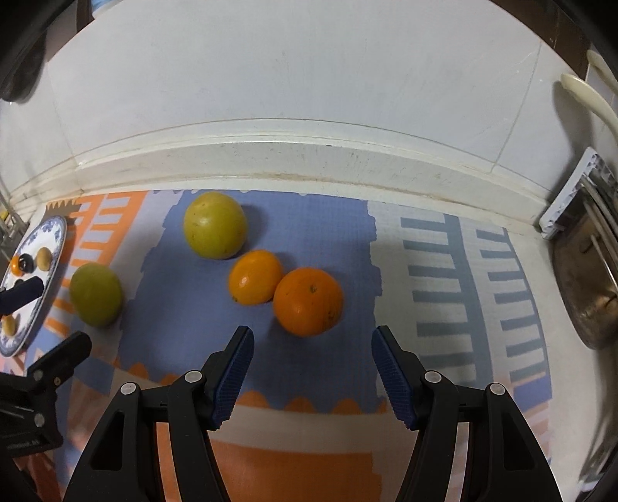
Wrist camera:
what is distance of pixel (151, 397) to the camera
6.1 centimetres
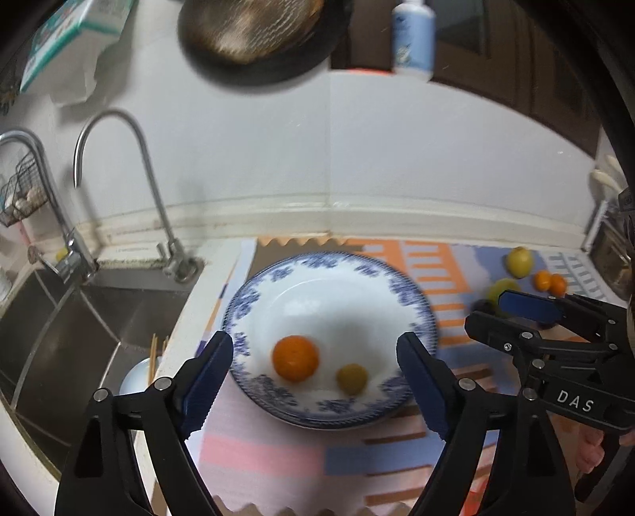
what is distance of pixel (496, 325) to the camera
11.2 centimetres
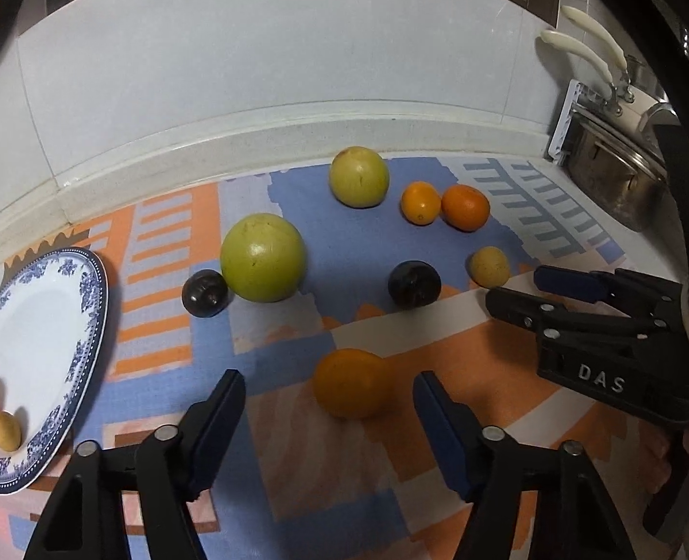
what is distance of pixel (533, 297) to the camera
13.2 centimetres
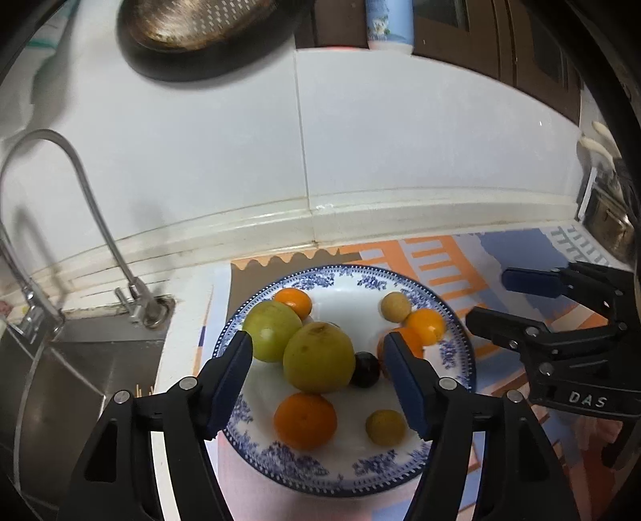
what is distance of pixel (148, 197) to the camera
25.6 centimetres
